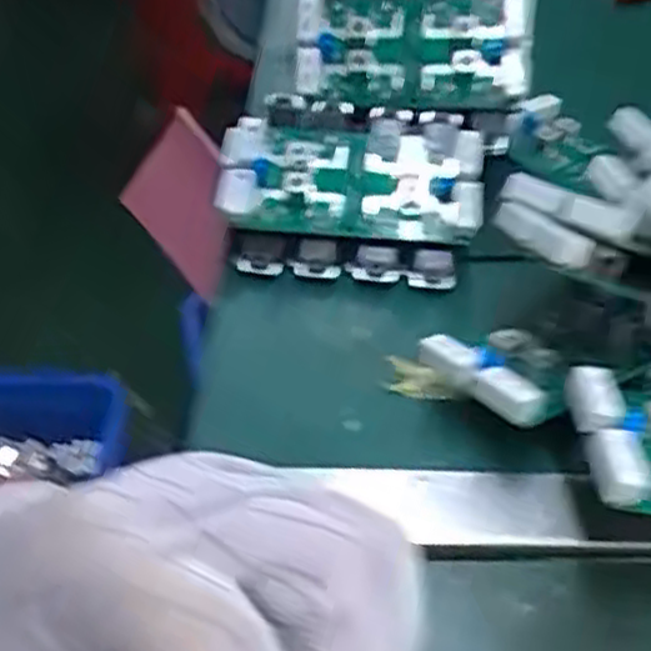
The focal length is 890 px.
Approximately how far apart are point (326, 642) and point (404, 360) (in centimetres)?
20.2

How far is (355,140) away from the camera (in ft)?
1.321

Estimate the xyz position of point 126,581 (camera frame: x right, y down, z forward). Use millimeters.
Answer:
(-34, 44, 154)

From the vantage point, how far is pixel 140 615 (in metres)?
0.150

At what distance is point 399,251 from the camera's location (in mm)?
385

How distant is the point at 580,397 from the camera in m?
0.289

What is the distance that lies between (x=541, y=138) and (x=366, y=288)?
0.155 metres

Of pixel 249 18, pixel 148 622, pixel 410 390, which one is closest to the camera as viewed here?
pixel 148 622

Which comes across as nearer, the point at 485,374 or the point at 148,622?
the point at 148,622

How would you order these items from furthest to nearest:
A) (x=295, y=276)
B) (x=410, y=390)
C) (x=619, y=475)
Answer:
(x=295, y=276) → (x=410, y=390) → (x=619, y=475)

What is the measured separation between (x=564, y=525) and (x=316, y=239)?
0.165 metres

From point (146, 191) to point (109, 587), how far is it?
383mm

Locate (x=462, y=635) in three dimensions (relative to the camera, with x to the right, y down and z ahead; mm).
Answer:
(42, 95, 274)

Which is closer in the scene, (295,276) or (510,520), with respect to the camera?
(510,520)

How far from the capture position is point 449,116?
1.343 feet

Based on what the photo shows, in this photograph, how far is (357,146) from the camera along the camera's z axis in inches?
15.90

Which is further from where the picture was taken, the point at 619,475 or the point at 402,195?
the point at 402,195

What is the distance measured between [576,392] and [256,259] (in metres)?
0.160

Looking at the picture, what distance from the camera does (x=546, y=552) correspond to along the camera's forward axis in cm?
29.3

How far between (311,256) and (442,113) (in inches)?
3.65

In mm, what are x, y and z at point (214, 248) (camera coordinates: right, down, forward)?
(-60, -42, 485)

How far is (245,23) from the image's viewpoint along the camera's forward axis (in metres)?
1.808

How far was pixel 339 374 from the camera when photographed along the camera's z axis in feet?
1.183
